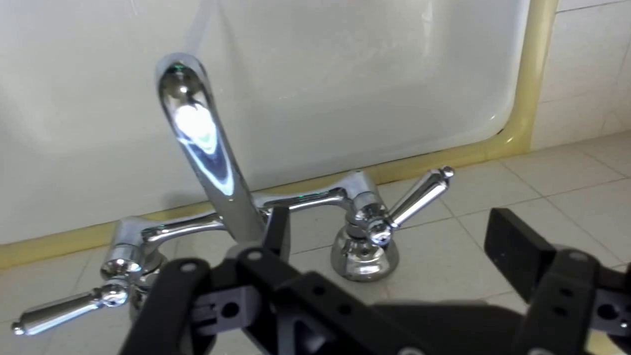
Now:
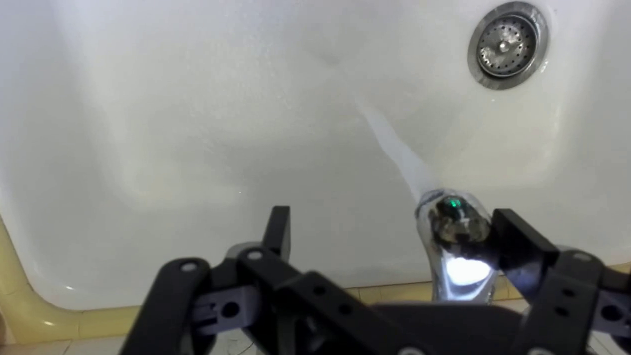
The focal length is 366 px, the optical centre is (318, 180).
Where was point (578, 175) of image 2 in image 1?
[452, 67]
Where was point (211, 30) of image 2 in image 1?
out of view
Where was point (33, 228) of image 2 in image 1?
out of view
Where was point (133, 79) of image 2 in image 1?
[10, 32]
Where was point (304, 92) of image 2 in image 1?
[180, 23]
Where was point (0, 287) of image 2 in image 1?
out of view
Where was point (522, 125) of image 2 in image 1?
[399, 27]
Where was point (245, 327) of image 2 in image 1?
on the gripper
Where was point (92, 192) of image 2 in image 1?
[1, 145]
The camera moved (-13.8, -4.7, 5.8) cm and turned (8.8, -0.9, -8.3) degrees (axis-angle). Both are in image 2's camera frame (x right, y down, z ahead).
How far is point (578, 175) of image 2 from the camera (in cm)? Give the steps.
Match in image 1: (452, 67)
Lens distortion: small
With the camera's turn undone = (452, 67) rotated by (-8.8, 0.9, 8.3) degrees = (465, 146)
Disparity in x = 465 - 578 = -113 px
Pixels from centre = 465 - 318 = 147 px
Depth = (focal length * move right - pixels from centre * move ahead) / disparity = (366 * (-13.8) - 147 * 5.8) / (-113) = (-5050.8 - 852.6) / (-113) = -5903.4 / (-113) = 52.2 cm
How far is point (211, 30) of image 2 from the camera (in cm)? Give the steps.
Match in image 1: out of view, so can't triangulate
Estimated depth: about 44.8 cm
